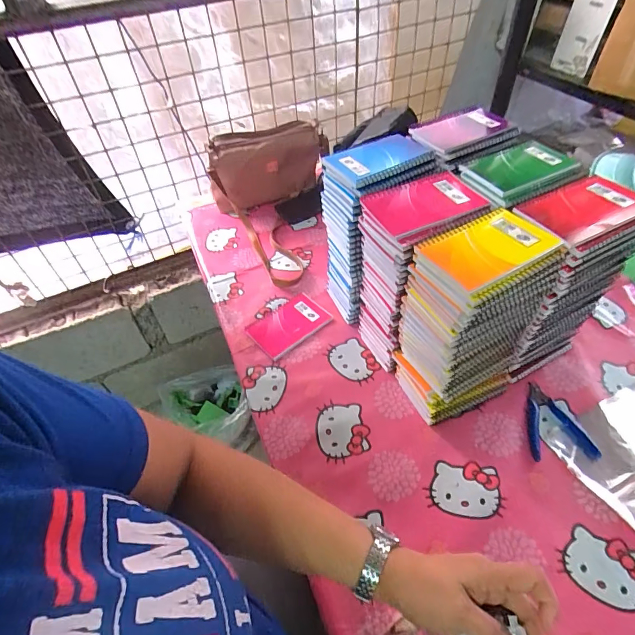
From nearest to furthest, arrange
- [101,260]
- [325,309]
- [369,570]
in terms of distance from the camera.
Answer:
[369,570]
[325,309]
[101,260]

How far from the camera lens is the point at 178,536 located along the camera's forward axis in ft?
0.823

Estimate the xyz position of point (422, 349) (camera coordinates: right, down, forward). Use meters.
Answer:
(0.131, 0.040, 0.504)

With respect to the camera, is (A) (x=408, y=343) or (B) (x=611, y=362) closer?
(A) (x=408, y=343)

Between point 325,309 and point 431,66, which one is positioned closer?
point 325,309

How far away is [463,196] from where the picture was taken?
48.2cm

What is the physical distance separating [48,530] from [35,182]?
900 millimetres

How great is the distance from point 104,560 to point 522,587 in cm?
29.9

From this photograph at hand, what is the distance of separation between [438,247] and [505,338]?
0.156 m

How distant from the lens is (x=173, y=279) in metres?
1.098

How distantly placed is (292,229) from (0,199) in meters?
0.605

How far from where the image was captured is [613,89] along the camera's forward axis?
85.7 cm

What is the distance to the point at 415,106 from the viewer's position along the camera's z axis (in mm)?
1134

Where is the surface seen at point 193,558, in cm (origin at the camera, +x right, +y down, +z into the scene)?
(-7.5, 14.6, 24.5)

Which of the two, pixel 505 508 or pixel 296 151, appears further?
pixel 296 151

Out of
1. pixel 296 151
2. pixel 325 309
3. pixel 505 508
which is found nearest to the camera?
pixel 505 508

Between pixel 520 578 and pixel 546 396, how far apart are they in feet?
1.091

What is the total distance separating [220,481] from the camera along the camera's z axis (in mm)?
351

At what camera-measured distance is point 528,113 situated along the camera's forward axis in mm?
1304

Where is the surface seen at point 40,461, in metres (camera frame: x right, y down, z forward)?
(-0.140, 0.073, 0.205)

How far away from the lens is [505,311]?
1.415ft

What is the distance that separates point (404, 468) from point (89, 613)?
1.354 feet

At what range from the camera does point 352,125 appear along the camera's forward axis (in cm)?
111.1
